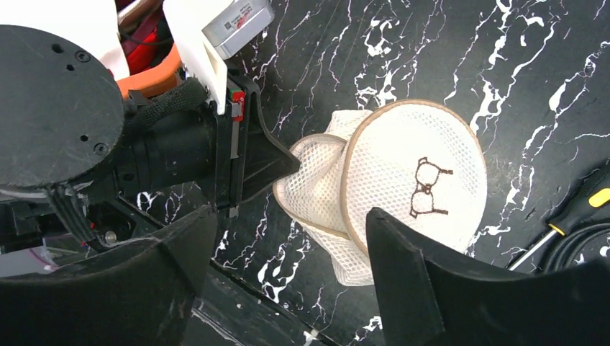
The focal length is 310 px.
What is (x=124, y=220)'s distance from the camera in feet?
1.439

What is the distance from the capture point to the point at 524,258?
0.987ft

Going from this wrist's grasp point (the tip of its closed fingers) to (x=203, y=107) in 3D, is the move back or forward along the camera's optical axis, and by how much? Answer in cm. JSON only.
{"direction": "forward", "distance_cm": 4.9}

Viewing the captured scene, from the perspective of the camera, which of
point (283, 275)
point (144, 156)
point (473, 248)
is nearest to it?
point (144, 156)

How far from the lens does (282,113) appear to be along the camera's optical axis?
1.224 feet

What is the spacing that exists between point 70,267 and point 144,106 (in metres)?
0.127

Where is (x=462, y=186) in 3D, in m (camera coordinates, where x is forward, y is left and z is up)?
(0.288, -0.146, -0.009)

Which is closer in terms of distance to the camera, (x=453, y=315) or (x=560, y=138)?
(x=453, y=315)

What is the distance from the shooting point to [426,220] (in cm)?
28.5

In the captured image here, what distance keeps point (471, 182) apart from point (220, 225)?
11.48 inches

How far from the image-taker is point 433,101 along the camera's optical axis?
326mm

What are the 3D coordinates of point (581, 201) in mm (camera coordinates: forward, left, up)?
(277, -248, -23)

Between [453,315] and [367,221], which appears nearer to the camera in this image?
[453,315]

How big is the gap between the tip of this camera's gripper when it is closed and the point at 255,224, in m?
0.246

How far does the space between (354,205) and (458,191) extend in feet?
0.327

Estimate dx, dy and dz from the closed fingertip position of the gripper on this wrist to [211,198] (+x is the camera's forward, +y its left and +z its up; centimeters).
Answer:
(7.8, 6.1, 0.1)

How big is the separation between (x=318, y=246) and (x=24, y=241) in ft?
1.111

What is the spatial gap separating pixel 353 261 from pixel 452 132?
15.2 centimetres

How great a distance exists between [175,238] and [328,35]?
1.046 ft

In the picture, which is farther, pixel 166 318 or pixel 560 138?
pixel 560 138

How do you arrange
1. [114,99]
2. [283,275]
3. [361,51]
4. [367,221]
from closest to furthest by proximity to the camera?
[114,99] < [367,221] < [361,51] < [283,275]

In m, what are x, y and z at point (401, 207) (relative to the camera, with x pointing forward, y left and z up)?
(0.285, -0.087, -0.029)

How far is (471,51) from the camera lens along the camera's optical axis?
315 millimetres

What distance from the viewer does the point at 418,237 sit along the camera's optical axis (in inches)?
3.95

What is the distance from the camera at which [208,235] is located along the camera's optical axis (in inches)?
5.54

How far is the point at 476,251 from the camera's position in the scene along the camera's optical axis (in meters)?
0.317

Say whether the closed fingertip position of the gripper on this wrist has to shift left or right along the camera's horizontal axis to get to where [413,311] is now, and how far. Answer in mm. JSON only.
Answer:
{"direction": "right", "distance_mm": 38}
